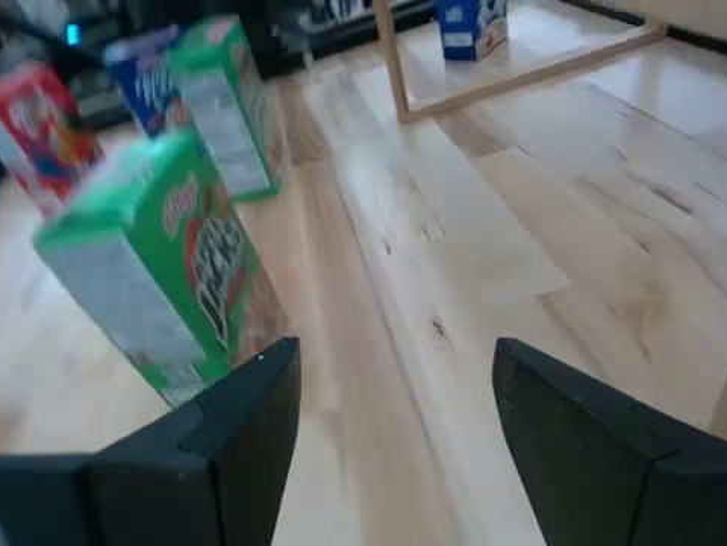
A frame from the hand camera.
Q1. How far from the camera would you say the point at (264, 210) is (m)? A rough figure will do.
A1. The point at (264, 210) sits about 0.40 metres away.

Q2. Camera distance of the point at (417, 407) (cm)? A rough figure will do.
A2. About 23 centimetres from the camera.

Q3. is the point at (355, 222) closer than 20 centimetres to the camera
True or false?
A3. False.

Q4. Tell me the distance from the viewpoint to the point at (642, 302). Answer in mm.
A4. It's about 239 millimetres away.

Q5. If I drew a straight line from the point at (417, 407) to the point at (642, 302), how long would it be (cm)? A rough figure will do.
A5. That's roughly 12 centimetres.

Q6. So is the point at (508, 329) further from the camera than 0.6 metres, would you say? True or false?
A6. False.

